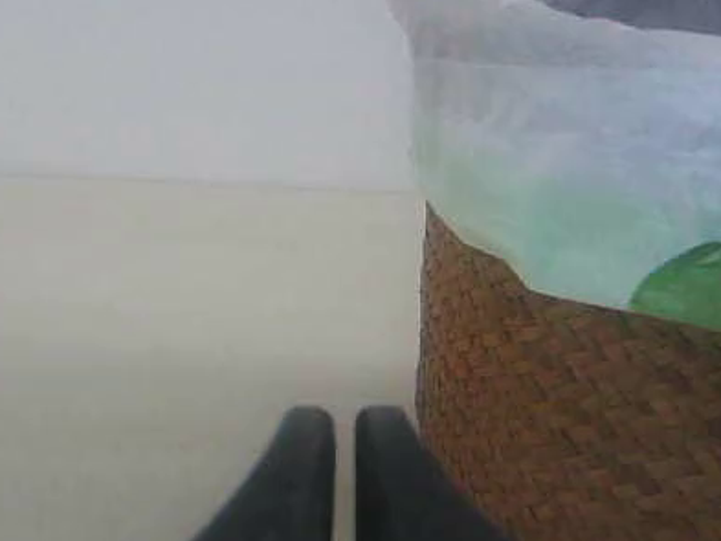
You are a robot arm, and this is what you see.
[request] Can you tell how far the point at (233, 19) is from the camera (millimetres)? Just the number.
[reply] 609
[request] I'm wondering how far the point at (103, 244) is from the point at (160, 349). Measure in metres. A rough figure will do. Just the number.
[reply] 0.13
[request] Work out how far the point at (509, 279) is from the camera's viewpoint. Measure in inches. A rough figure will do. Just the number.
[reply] 11
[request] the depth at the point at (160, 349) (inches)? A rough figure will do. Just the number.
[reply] 19
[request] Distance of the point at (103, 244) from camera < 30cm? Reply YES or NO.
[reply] NO
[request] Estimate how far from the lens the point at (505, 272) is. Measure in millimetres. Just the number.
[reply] 291
